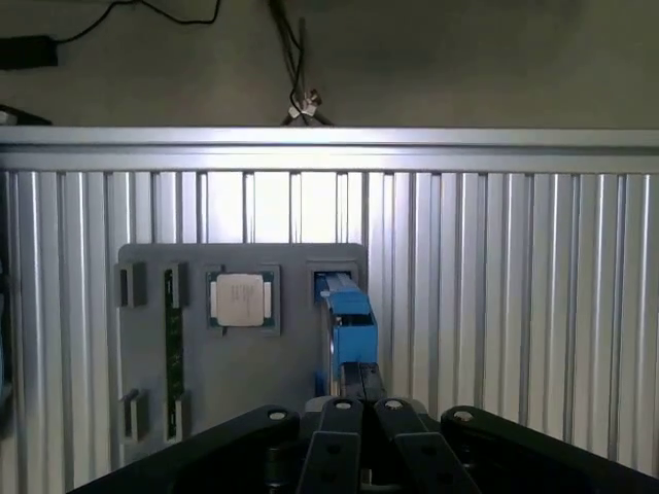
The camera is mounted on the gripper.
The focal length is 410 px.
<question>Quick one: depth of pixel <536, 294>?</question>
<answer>34.7 centimetres</answer>
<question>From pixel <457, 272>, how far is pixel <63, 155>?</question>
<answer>34.8 centimetres</answer>
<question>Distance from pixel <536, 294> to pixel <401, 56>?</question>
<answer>99.7 centimetres</answer>
